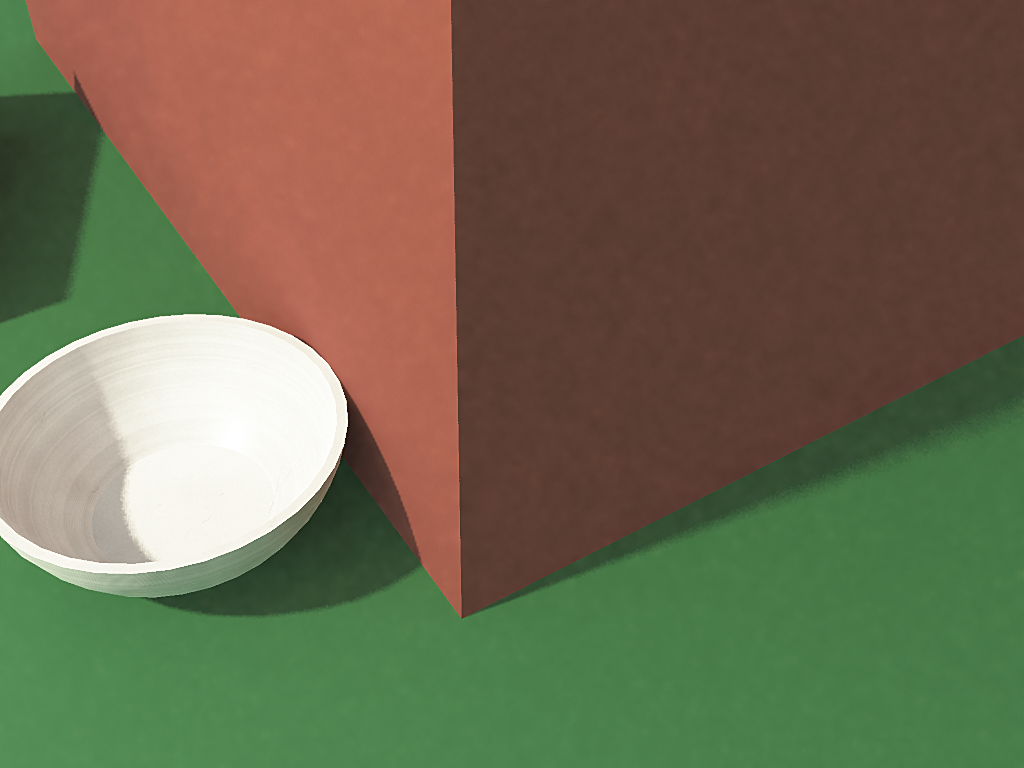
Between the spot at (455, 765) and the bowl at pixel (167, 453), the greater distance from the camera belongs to the bowl at pixel (167, 453).
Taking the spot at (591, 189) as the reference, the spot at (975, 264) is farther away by 4.4 inches.
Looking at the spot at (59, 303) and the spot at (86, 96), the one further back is the spot at (86, 96).
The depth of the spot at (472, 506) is 11.1 inches.
